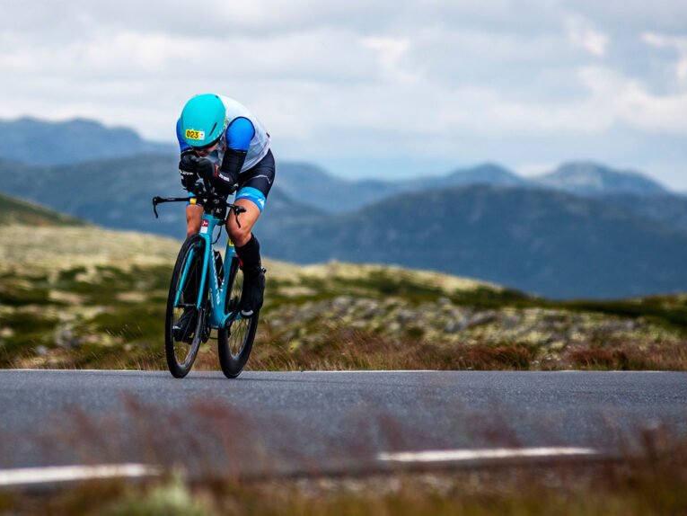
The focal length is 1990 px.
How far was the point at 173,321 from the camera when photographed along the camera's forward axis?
1881 cm

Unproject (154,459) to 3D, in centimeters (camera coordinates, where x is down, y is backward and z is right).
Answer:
(107, -1058, -100)

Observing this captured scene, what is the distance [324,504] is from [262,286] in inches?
504

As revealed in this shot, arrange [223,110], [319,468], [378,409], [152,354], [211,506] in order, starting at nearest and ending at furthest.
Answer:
[211,506] → [319,468] → [378,409] → [223,110] → [152,354]

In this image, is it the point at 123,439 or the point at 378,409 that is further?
the point at 378,409

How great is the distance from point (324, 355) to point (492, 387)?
355 inches

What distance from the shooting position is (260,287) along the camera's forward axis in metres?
21.6

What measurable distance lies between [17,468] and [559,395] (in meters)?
8.89

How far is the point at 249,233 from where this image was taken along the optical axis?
67.5 ft

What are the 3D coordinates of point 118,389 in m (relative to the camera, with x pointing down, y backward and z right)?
(1.09, -16.50, -1.86)

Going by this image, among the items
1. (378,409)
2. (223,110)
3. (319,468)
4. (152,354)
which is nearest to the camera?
(319,468)

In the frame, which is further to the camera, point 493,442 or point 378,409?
point 378,409

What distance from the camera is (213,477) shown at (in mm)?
9672

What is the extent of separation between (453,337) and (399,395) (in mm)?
62796

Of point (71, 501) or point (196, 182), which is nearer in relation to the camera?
point (71, 501)

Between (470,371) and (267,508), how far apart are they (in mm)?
15827

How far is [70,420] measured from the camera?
12938mm

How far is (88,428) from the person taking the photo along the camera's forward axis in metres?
10.6

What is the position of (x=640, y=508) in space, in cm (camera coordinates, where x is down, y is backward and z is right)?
(118, -942, 140)

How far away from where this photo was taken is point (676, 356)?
31.8 metres

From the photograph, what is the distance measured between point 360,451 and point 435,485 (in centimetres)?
141

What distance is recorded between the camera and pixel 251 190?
20485 mm

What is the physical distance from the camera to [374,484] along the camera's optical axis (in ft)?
33.0
